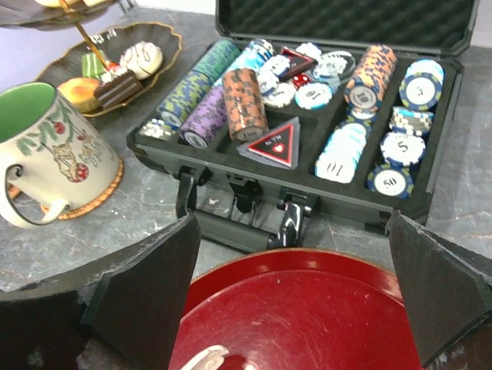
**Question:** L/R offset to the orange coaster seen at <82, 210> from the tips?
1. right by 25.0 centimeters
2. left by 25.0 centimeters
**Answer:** 2

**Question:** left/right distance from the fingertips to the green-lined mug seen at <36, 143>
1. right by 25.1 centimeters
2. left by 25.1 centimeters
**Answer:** 2

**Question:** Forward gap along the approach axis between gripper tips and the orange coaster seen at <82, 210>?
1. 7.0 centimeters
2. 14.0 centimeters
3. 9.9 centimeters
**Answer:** 2

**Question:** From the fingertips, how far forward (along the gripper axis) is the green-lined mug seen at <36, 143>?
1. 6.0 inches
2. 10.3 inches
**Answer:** 1

